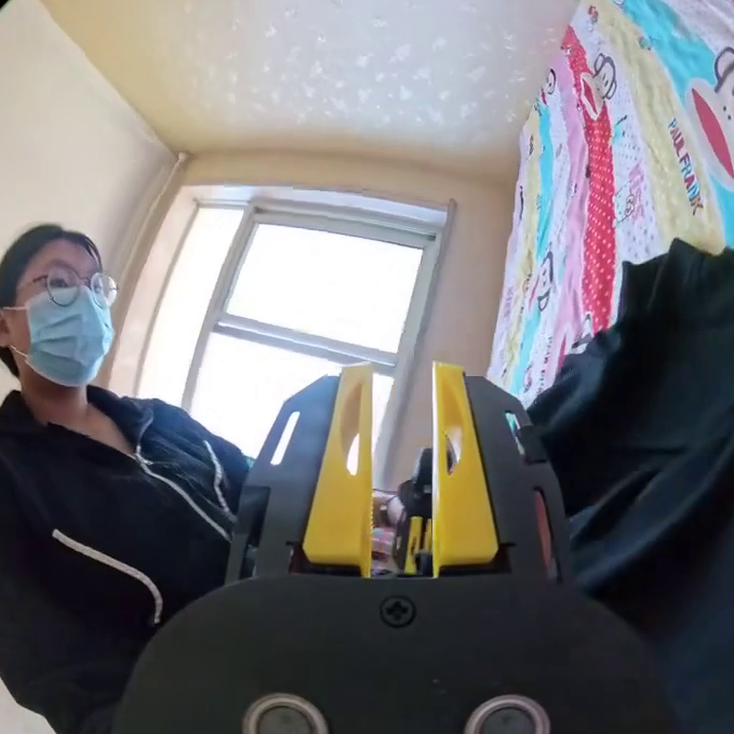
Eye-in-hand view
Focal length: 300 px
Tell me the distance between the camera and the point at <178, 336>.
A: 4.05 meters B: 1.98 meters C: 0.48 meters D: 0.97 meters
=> B
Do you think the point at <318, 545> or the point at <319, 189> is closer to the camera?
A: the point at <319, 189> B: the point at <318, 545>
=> B
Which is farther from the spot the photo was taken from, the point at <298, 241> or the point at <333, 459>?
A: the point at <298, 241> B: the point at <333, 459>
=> A
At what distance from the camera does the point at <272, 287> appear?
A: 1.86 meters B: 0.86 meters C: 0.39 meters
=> A
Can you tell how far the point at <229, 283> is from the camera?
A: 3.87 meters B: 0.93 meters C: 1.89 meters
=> C
